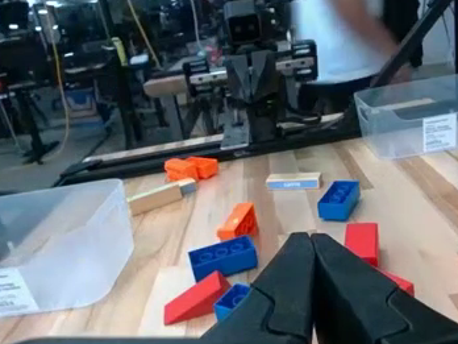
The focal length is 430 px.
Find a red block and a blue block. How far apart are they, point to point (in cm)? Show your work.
Red block: at (195, 301), depth ≈ 33.5 cm
Blue block: at (228, 256), depth ≈ 36.8 cm
Gap across the image ≈ 3.7 cm
Depth gap = 36.8 - 33.5 = 3.3 cm
Straight-line distance = sqrt(gap across the image^2 + depth gap^2) = sqrt(3.7^2 + 3.3^2) = 5.0 cm
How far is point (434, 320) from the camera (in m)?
0.063
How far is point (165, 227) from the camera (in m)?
0.463
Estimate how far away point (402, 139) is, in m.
0.535
